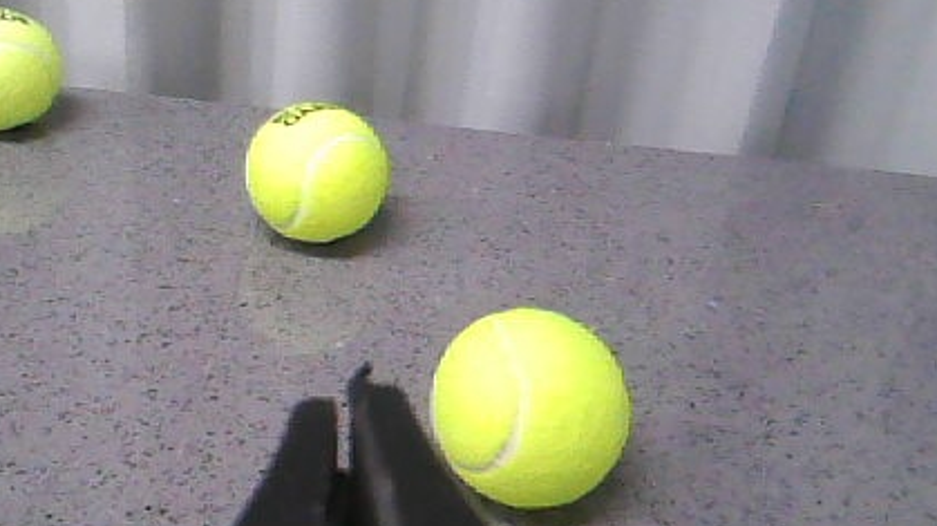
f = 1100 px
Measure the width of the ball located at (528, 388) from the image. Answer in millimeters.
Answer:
about 65 millimetres
